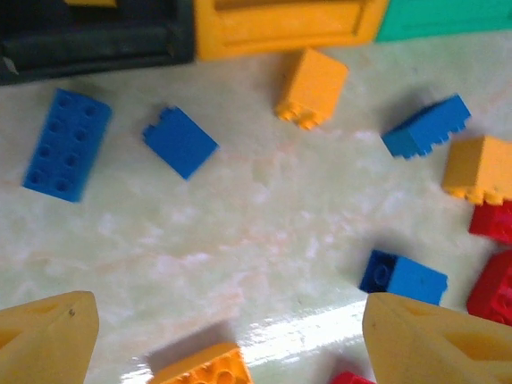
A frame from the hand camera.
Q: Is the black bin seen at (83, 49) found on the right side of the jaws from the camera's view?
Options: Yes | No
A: No
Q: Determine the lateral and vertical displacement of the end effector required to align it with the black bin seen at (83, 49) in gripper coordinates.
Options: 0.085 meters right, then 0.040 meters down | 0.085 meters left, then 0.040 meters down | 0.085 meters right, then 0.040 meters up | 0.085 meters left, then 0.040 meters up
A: 0.085 meters left, then 0.040 meters up
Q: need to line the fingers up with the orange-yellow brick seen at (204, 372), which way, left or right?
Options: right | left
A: left
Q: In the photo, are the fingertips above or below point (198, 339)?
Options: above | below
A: above
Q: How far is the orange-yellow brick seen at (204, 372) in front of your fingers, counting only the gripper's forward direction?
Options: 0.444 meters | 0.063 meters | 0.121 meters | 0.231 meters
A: 0.063 meters
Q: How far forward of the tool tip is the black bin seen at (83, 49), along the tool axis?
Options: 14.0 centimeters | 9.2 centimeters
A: 14.0 centimeters
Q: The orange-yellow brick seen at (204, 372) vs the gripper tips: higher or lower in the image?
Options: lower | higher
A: lower
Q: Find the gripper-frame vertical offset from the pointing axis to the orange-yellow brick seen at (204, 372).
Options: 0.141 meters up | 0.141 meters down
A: 0.141 meters down
